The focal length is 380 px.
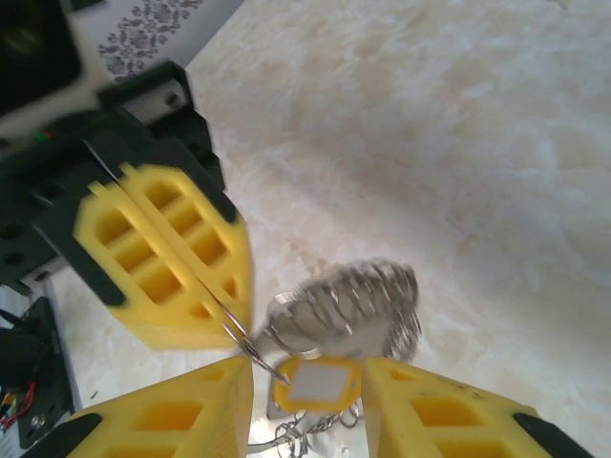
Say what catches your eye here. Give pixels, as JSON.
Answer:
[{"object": "thin chain", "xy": [302, 437]}]

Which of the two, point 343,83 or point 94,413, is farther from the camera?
point 343,83

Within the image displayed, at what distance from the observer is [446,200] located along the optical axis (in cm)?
29.3

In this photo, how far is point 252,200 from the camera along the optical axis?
1.333ft

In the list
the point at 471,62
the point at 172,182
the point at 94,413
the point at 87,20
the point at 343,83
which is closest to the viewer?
the point at 94,413

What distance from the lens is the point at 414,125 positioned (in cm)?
34.2

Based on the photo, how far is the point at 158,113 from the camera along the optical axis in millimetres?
151

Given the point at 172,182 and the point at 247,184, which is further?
the point at 247,184

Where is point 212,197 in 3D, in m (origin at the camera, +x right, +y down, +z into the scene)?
(-0.031, -0.012, 0.126)

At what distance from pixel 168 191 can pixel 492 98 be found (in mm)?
294

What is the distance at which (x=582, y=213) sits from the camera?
0.24 metres

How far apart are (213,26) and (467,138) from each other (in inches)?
22.75

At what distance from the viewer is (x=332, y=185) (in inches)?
14.10

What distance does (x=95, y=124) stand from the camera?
0.13 metres

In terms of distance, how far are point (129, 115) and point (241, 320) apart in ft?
0.27

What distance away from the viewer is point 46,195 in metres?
0.12

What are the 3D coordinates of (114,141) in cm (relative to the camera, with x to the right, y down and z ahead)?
(-6.3, -3.0, 12.3)

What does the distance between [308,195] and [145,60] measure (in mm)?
484
